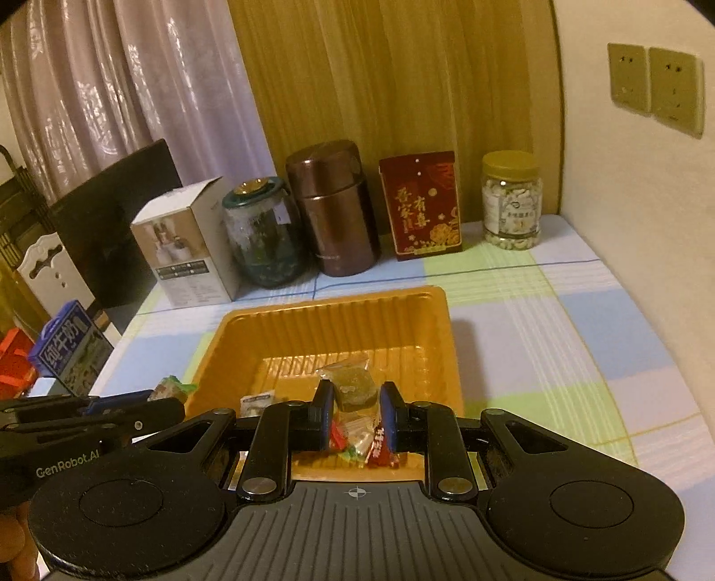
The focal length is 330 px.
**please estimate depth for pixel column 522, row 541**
4.0 centimetres

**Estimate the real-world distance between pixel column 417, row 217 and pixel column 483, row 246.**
12.8 centimetres

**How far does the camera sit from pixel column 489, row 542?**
4.1 centimetres

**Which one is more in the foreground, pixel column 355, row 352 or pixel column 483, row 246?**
pixel column 355, row 352

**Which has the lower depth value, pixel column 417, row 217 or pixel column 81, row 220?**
pixel column 417, row 217

